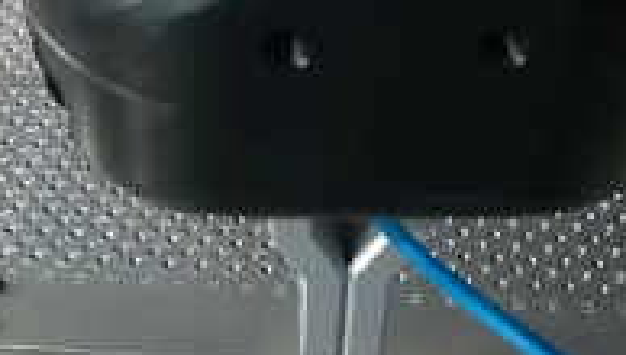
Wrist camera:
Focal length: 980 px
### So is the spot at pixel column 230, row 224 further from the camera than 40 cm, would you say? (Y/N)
Y.

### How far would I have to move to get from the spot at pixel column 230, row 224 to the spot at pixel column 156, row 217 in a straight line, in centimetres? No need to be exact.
Approximately 5 cm.

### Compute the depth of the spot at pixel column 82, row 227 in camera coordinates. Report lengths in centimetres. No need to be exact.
Around 60 cm.

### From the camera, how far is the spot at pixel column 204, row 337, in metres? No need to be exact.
It's roughly 0.54 m from the lens.

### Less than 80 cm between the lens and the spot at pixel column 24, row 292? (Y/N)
Y.

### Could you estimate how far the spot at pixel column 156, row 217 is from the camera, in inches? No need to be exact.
It's about 24 in away.

